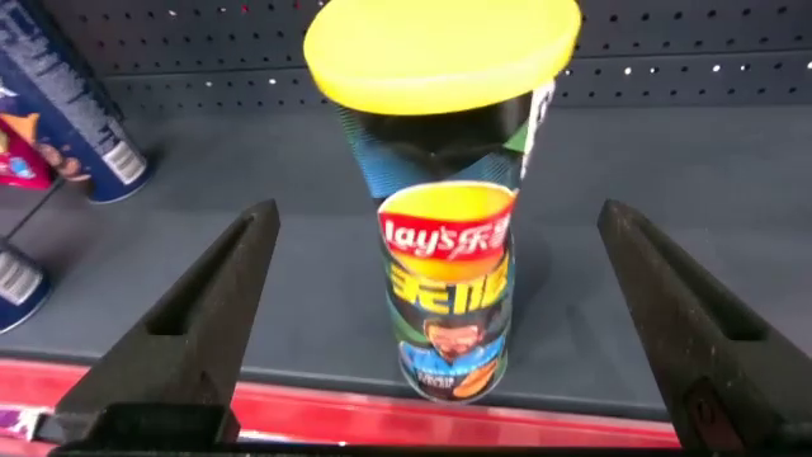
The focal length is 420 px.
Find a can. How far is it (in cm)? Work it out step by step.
Position in the image: (55, 103)
Edges: (18, 132), (90, 79)
Apparent size = sqrt((90 - 18)**2 + (132 - 79)**2) = 89 px
Real size ~ 6.7 cm
Depth = focal length * real size / apparent size = 420 * 6.7 / 89 = 31.6 cm
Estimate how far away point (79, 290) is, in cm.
31.3
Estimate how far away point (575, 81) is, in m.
0.393
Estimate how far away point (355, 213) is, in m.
0.343
